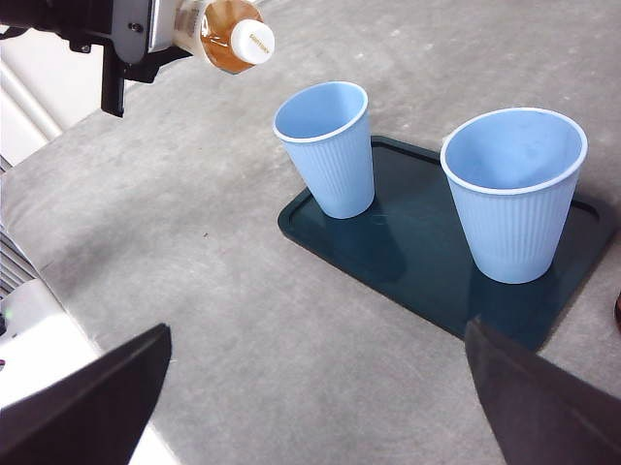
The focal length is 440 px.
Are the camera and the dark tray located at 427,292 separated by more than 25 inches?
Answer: no
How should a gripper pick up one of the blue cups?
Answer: Grip it gently around its sides so the thin wall isn't crushed, and keep it upright.
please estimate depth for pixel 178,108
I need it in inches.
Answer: roughly 27.9 inches
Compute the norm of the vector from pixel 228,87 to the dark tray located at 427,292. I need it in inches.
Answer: roughly 20.0 inches
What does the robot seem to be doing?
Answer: Possibly preparing to pour a drink
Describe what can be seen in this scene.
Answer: Two light blue ribbed cups stand on a dark rectangular tray on a grey surface. At the upper left, a robot gripper holds a clear bottle with a white cap and amber-coloured contents. Dark, blurry gripper fingers show at the bottom of the view, and part of a dark red object is visible at the right edge.
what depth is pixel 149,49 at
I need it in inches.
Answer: roughly 12.6 inches
